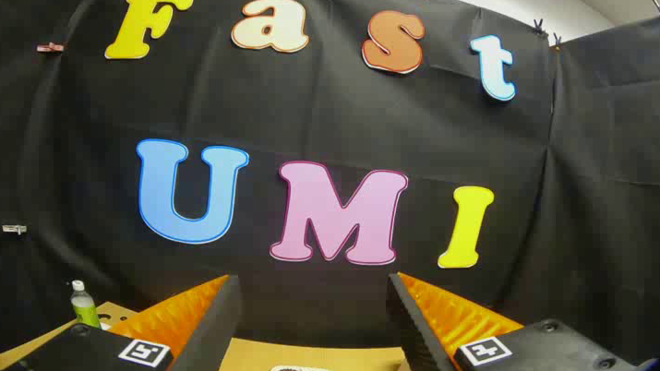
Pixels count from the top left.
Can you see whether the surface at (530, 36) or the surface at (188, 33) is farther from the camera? The surface at (530, 36)
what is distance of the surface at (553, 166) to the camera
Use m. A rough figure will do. About 0.86 m
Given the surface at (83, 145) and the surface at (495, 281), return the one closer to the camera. The surface at (83, 145)
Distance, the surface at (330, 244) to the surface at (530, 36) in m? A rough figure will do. About 1.14 m
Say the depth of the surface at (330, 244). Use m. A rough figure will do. About 0.79 m
